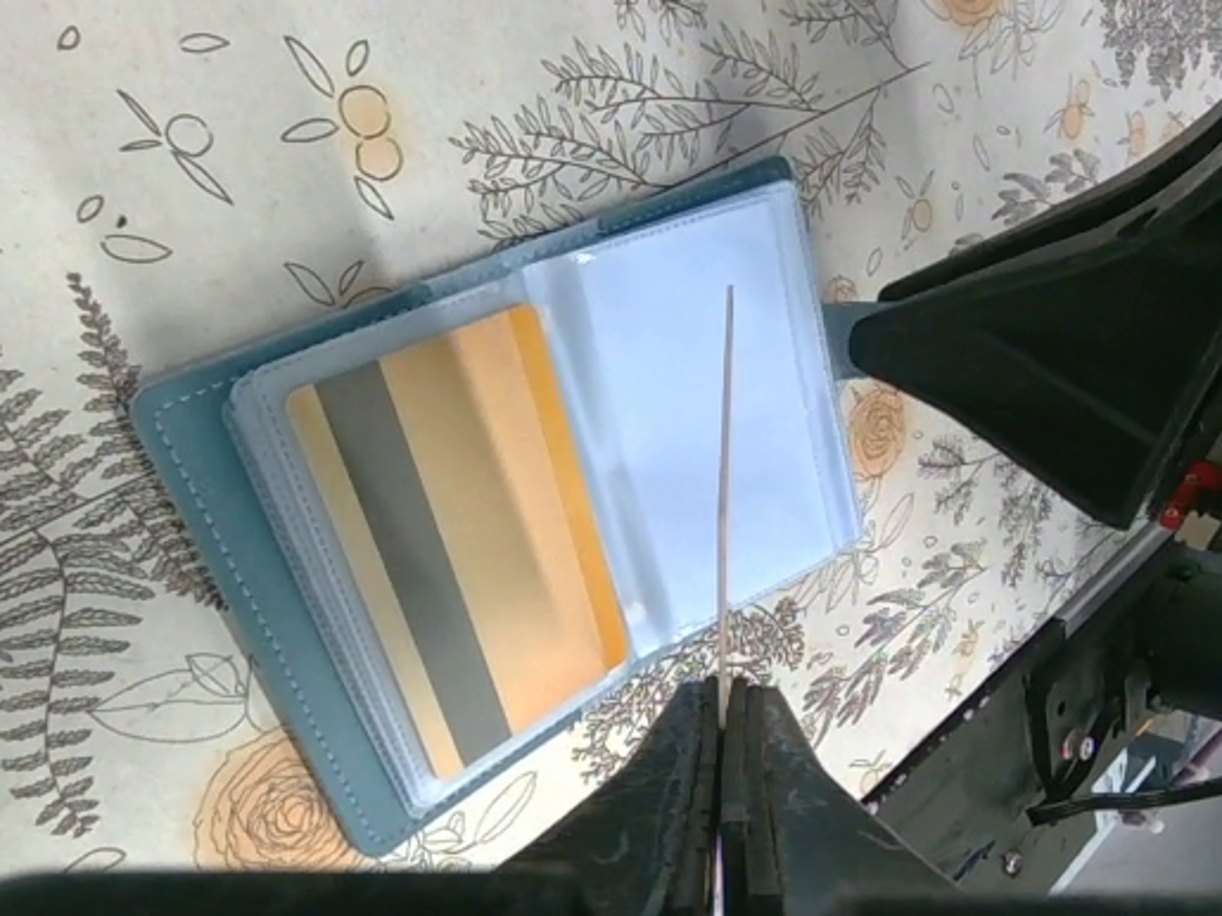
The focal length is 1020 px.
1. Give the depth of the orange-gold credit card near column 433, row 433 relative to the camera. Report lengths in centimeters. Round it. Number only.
19
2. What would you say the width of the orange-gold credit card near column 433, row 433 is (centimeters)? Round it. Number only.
5
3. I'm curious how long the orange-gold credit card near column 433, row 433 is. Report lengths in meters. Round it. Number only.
0.08
